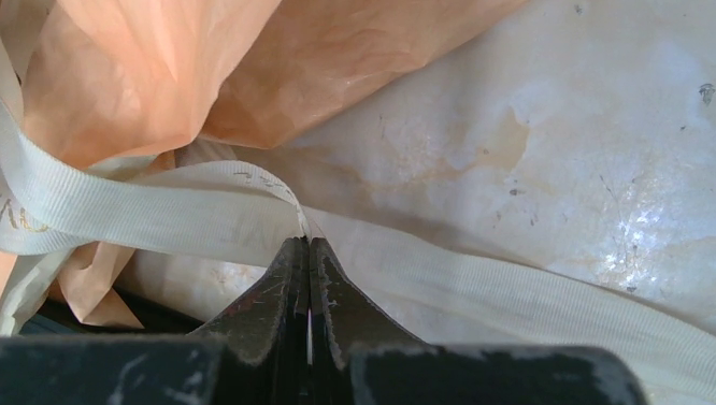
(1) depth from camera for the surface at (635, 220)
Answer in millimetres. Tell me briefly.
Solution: Estimated at 153 mm.
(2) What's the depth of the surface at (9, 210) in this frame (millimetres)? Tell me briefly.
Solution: Roughly 132 mm.
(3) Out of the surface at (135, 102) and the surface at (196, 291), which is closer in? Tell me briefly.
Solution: Looks like the surface at (135, 102).
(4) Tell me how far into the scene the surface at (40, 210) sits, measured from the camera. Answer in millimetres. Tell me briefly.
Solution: Close to 126 mm.
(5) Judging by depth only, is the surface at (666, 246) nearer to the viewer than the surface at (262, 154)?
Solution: Yes
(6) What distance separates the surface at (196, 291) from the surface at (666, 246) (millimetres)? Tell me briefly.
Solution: Roughly 180 mm in a straight line.
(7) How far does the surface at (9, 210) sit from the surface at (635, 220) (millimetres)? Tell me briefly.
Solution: Around 195 mm, point to point.
